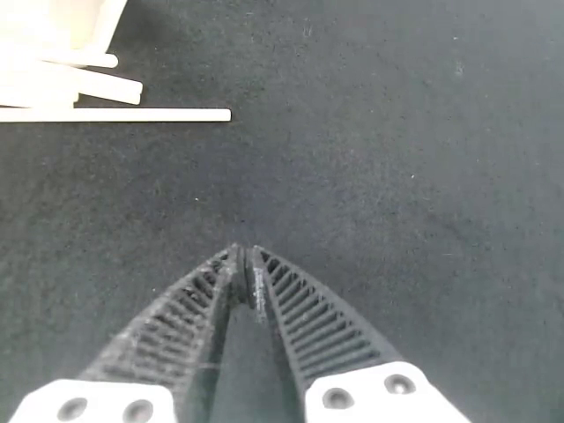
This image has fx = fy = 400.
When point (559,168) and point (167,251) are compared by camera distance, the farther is point (559,168).
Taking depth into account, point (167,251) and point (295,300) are 7.9 cm apart.
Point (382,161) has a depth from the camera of 21.2 cm.
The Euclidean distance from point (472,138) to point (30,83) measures 22.8 cm.
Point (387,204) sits 20.4 cm from the camera.
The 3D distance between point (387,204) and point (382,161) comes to 2.4 cm.
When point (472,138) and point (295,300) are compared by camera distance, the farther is point (472,138).
